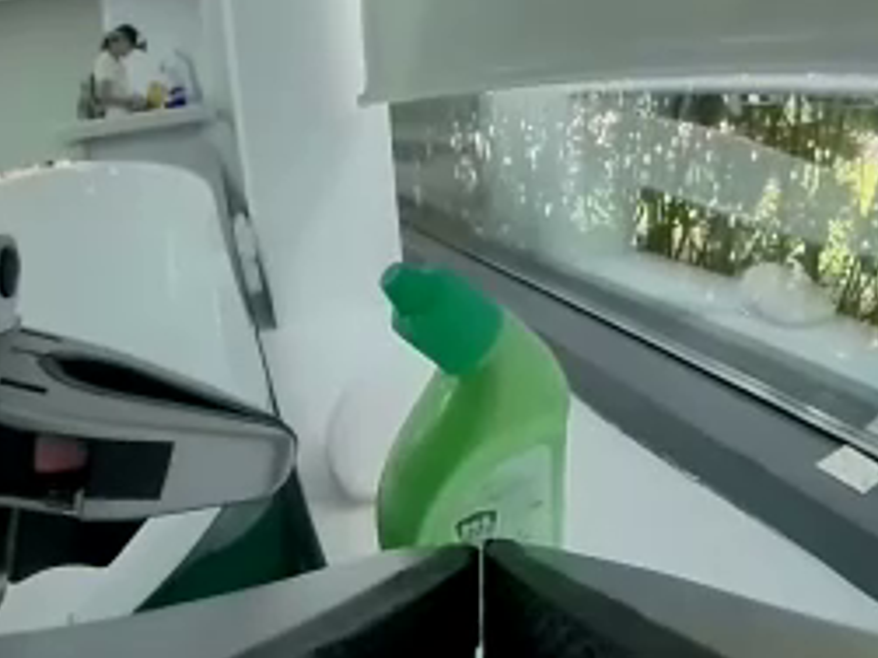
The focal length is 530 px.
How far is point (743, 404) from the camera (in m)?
0.420
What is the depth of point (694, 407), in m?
0.420
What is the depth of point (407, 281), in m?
0.178
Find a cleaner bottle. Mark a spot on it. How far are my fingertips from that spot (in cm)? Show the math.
Where the fingertips would meet: pixel (441, 528), depth ≈ 10.7 cm
Cleaner bottle: pixel (473, 411), depth ≈ 18.9 cm
Forward = object depth - fingertip depth = 18.9 - 10.7 = 8.2 cm
Right of the fingertips ≈ 0.7 cm
Down from the fingertips ≈ -0.5 cm
Distance = √(forward² + right² + down²) = √(8.2² + 0.7² + (-0.5)²) = 8.2 cm
